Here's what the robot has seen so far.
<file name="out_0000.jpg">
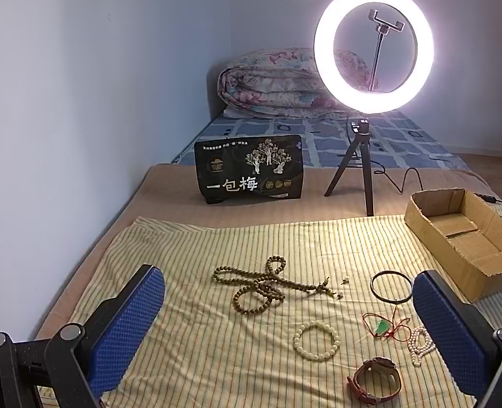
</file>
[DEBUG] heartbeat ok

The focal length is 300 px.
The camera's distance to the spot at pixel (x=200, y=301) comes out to 42.0 centimeters.
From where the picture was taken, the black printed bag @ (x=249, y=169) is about 63.7 centimeters away.
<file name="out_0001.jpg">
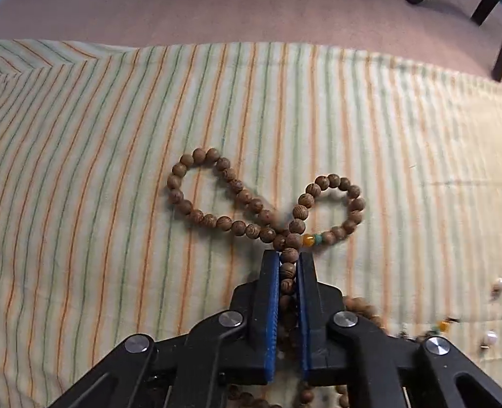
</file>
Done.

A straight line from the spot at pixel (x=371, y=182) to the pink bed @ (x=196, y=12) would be 16.9 centimeters long.
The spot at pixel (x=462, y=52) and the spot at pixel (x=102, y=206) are 31.7 centimeters apart.
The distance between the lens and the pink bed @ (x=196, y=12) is 18.5 centimeters.
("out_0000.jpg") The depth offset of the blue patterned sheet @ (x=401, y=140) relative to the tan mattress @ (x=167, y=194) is 35.0 centimeters.
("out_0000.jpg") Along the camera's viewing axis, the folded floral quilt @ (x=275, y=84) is 126.3 centimeters out.
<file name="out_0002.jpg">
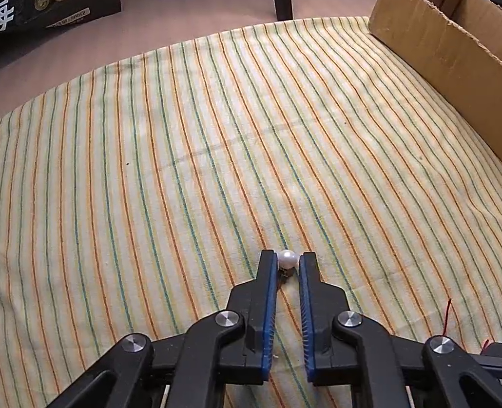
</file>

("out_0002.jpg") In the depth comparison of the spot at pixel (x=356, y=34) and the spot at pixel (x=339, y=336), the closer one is the spot at pixel (x=339, y=336).
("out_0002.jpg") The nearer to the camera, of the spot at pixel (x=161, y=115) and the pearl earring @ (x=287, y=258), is the pearl earring @ (x=287, y=258).
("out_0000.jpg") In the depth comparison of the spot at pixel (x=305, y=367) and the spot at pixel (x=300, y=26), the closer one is the spot at pixel (x=305, y=367).
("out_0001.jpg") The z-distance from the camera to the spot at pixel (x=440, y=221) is 13.9 centimeters.
